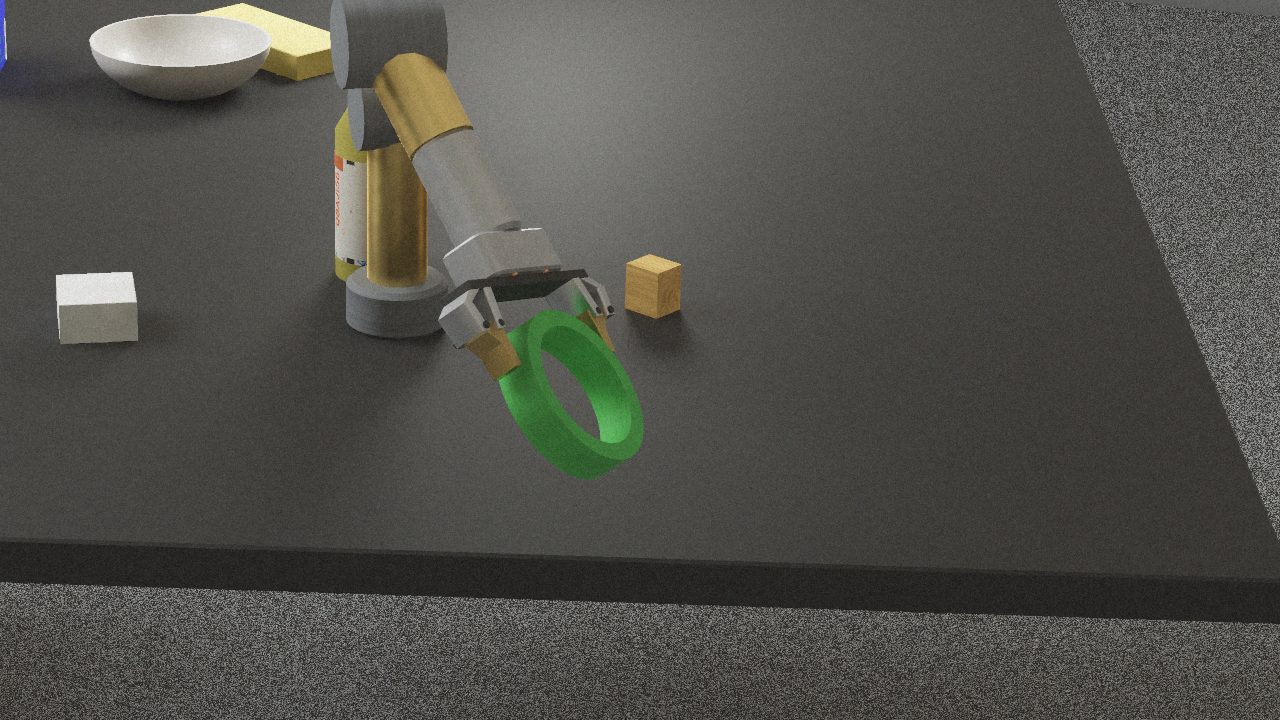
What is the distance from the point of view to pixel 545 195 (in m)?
2.487

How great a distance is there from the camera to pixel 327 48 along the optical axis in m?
2.752

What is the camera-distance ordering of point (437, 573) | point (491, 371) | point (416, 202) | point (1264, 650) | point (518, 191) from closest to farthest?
point (491, 371) < point (437, 573) < point (416, 202) < point (518, 191) < point (1264, 650)

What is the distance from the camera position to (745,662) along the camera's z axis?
134.02 inches

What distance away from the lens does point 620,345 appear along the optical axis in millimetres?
2205

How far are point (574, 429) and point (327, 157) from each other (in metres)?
0.832

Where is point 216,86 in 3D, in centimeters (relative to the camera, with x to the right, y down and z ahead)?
(-35.1, -22.7, 265.0)

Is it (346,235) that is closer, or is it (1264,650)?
(346,235)

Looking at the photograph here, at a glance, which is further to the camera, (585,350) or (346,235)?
(346,235)

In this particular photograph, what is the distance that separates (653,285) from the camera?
224.7 cm

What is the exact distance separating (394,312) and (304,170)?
0.369 m

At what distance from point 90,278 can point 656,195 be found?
0.491m

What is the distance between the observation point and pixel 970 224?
245.8 centimetres

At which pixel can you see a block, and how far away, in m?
(653, 286), 2.247 m

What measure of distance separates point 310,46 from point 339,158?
0.504m

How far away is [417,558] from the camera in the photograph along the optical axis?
1895mm

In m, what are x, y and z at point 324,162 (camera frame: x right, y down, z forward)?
(-0.251, -0.157, 2.543)

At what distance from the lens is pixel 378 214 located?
7.152ft
